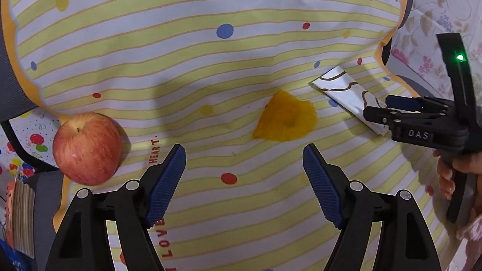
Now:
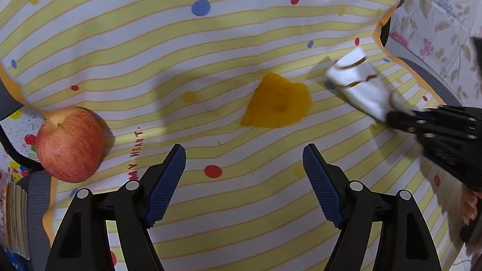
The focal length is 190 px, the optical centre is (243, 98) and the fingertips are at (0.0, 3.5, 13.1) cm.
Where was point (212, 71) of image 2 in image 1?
[229, 88]
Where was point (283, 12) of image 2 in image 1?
[295, 36]
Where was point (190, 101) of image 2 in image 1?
[206, 114]
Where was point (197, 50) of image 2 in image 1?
[217, 68]
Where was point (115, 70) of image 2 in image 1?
[139, 82]
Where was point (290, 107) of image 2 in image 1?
[298, 122]
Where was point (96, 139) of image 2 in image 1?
[116, 146]
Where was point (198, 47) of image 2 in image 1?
[218, 65]
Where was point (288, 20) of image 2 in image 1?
[299, 43]
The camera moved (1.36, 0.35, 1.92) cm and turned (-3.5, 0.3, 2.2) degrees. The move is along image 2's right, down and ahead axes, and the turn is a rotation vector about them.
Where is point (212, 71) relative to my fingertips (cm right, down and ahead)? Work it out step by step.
Match in image 1: (229, 88)
Lens distortion: small
Without the rotation = (229, 88) rotated by (3.5, -0.3, -2.2) degrees = (227, 77)
Shift in x = 227 − 212 = 15 px
Pixels from centre = 227 − 243 = -16 px
Depth = (focal length × move right − pixels from centre × move ahead) / shift = (190 × 1.36 − (-16) × 1.92) / 15 = (258.4 − (-30.72)) / 15 = 289.12 / 15 = 19.3 cm
Right of the camera = (x − centre x) × depth / focal length = (212 − 243) × 19.3 / 190 = -3.1 cm
Down from the camera = (y − centre y) × depth / focal length = (71 − 98) × 19.3 / 190 = -2.7 cm
Offset = (right, down, depth) − fingertips = (-3.1, -2.7, 19.3) − (0.0, 3.5, 13.1) = (-3.1, -6.2, 6.2) cm
Between the fingers? no
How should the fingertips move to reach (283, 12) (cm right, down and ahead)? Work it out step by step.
Match in image 1: (295, 36)
Lens distortion: small
Without the rotation = (295, 36) rotated by (3.5, -0.3, -2.2) degrees = (292, 21)
Shift in x = 292 − 283 = 9 px, too small to triangulate
Depth ≈ 17.1 cm
Right of the camera ≈ 3.9 cm
Down from the camera ≈ -8.5 cm
Offset = (right, down, depth) − fingertips = (3.9, -8.5, 17.1) − (0.0, 3.5, 13.1) = (3.9, -12.0, 4.0) cm
Between the fingers? no
